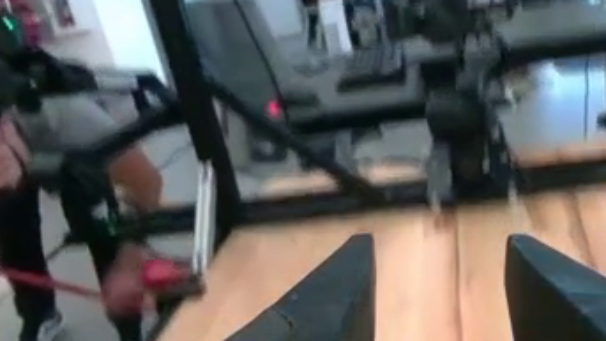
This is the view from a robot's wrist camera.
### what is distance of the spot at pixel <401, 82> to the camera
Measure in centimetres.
123.5 cm

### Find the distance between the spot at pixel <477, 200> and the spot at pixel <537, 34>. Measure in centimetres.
46.5 cm

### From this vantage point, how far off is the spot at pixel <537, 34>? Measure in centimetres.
106.5 cm

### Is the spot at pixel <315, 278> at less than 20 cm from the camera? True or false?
true

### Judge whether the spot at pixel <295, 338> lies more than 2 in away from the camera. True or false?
true

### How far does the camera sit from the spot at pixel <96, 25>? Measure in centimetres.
442.6 cm

